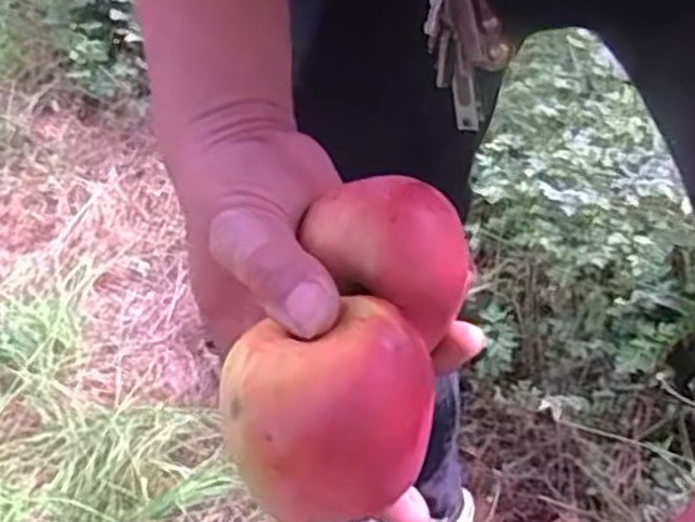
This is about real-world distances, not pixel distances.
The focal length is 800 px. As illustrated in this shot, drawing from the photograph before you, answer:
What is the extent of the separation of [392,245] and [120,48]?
1562 mm

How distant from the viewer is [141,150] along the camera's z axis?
1.69 m

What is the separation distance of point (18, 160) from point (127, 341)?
62.1 centimetres

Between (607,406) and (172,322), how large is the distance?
26.95 inches

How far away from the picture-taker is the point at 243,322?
326mm

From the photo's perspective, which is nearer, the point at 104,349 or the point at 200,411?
the point at 200,411

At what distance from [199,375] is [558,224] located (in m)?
0.56

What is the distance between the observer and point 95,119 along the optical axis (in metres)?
1.77

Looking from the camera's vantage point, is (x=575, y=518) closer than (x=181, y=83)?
No

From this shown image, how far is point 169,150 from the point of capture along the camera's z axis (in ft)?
1.17

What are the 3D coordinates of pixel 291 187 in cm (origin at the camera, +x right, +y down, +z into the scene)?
(-2.3, -3.0, 32.8)

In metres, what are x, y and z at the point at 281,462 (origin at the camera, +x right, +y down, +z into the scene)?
(-0.020, 0.062, 0.258)

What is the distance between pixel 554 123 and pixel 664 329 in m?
0.32

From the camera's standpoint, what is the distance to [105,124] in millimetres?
1751

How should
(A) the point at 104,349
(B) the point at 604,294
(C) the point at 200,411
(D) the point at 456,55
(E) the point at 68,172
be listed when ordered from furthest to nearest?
(E) the point at 68,172 → (A) the point at 104,349 → (C) the point at 200,411 → (B) the point at 604,294 → (D) the point at 456,55

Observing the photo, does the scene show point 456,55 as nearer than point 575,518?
Yes

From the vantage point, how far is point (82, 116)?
1782 mm

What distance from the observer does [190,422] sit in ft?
3.56

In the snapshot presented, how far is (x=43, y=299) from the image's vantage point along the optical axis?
130.4 centimetres

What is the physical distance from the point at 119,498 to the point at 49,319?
0.37 m

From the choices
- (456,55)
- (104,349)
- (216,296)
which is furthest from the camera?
(104,349)

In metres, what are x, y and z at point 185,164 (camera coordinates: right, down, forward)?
(-0.070, -0.043, 0.348)

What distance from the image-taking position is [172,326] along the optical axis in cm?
129.9
